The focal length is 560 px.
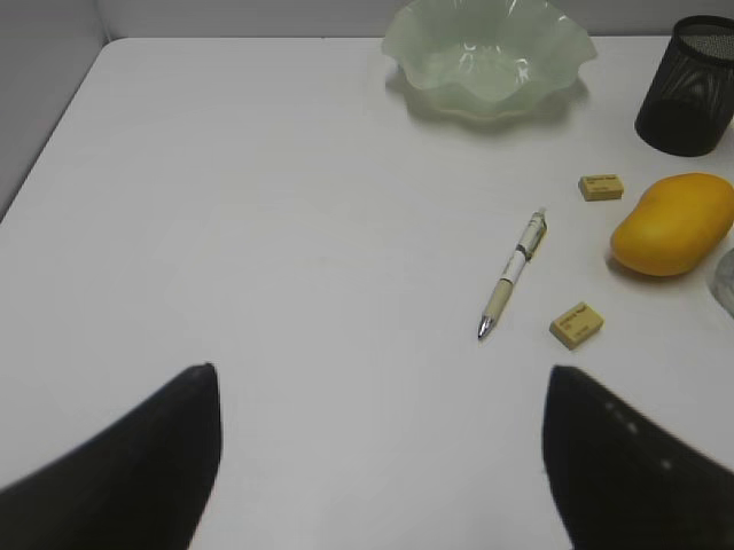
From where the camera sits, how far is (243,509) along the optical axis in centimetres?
31.1

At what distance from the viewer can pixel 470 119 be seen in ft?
1.817

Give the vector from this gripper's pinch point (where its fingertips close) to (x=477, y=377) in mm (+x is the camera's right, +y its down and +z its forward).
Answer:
(68, 47, 250)

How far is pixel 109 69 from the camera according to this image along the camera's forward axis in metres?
0.607

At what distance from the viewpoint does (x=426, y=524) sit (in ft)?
1.021

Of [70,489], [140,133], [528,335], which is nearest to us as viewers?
[70,489]

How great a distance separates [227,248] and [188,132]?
0.158 m

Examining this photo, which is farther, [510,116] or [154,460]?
[510,116]

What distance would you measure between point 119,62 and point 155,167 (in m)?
0.191

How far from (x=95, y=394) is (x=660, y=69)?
52.1 centimetres

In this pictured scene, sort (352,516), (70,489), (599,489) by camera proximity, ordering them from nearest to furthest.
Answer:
(70,489) → (599,489) → (352,516)

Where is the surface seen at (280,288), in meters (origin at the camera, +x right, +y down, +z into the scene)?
(-0.067, 0.024, 0.417)

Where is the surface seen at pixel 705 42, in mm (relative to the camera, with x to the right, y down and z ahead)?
(286, -182, 484)

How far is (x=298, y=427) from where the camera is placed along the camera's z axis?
1.136 ft

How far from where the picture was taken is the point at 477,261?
0.434 meters

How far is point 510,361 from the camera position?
37.8 cm

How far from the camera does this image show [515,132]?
0.545m

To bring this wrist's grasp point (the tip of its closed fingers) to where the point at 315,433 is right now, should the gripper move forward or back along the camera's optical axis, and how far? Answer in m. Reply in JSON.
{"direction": "forward", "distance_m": 0.224}

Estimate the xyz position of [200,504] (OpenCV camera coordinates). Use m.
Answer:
(-0.033, 0.048, 0.110)

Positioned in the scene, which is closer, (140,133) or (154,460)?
(154,460)

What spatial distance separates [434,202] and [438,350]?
146 mm

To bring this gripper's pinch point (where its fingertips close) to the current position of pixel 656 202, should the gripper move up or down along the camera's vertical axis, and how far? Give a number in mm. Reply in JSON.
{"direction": "up", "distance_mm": 70}

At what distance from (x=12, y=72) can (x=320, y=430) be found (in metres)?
0.410

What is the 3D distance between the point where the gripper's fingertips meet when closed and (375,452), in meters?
0.232

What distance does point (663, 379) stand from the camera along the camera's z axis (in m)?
0.370

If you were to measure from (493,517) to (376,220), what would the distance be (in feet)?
0.781
